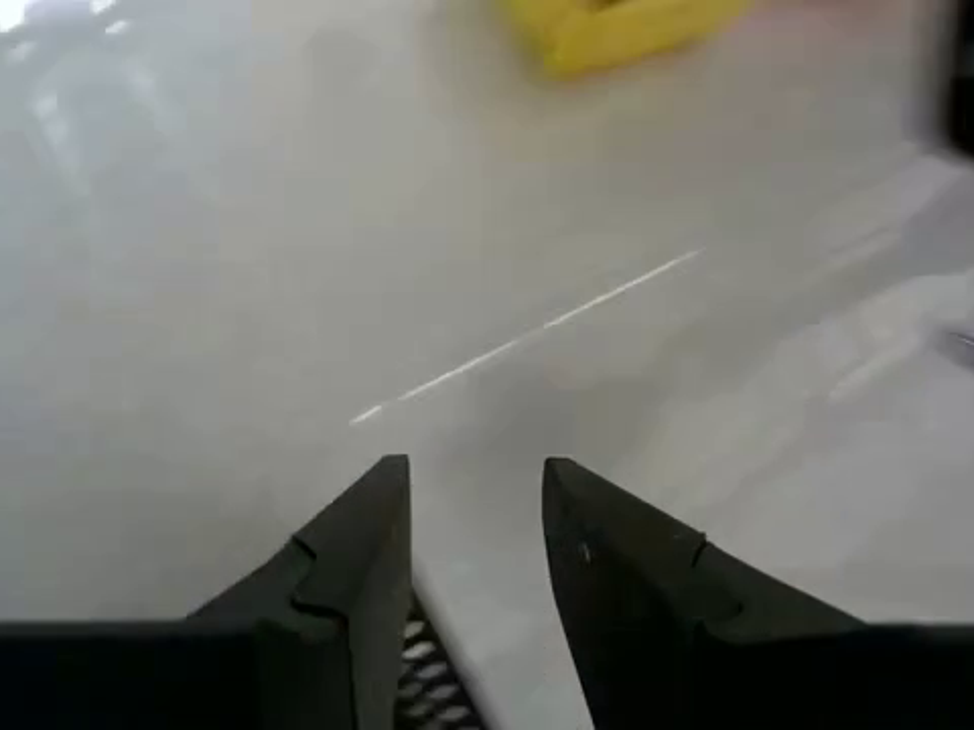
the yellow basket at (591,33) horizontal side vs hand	right
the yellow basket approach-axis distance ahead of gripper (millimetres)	253
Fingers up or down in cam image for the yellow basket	up
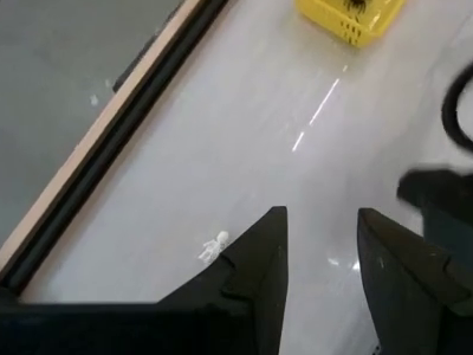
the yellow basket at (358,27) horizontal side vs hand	right
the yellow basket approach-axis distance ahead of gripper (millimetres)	310
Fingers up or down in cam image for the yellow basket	up
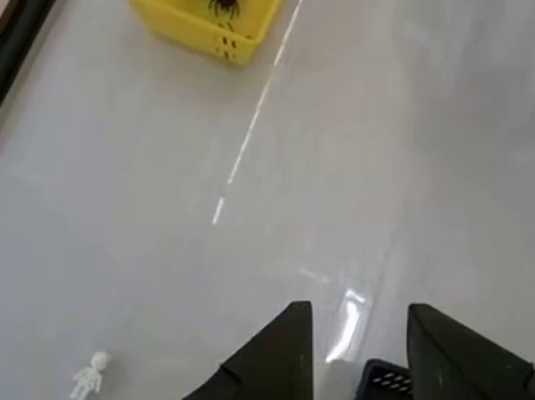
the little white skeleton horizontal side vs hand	left
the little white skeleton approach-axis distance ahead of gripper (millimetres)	200
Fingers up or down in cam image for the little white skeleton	down
